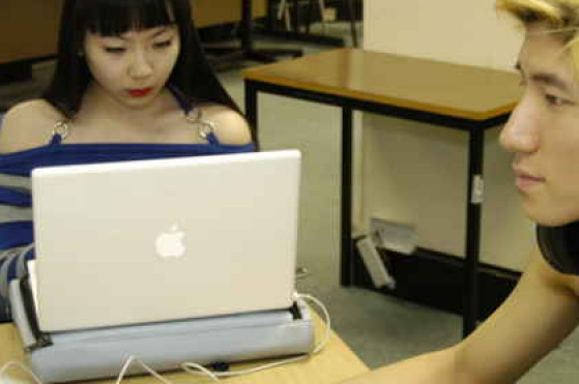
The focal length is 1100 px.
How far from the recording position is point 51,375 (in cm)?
128

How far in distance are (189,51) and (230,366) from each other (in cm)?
77

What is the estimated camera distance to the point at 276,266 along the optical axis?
1291mm

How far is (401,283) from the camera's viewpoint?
3196 mm

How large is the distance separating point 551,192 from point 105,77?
0.99m

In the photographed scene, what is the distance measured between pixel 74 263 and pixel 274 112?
4010 millimetres

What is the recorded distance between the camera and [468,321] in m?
2.75

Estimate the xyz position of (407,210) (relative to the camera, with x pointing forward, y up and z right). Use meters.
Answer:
(3.23, -0.05, 0.35)

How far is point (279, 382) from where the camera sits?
4.36 ft

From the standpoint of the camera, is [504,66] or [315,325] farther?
[504,66]

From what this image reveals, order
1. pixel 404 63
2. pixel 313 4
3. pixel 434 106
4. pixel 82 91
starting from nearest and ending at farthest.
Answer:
1. pixel 82 91
2. pixel 434 106
3. pixel 404 63
4. pixel 313 4

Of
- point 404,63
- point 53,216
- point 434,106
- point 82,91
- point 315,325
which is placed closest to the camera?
point 53,216

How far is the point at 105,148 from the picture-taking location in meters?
1.82

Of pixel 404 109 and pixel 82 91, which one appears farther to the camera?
pixel 404 109

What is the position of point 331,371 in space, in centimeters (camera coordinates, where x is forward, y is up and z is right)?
(136, -22, 5)

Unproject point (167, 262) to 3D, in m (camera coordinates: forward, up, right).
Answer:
(1.24, -0.08, -0.14)

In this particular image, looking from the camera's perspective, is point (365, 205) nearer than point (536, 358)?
No

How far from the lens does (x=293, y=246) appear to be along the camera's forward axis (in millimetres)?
1274

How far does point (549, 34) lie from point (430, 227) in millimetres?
2142

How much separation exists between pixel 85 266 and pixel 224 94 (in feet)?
2.74

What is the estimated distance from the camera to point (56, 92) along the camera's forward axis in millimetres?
1925

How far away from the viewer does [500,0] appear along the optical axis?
114 centimetres

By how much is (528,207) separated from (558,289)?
0.18m
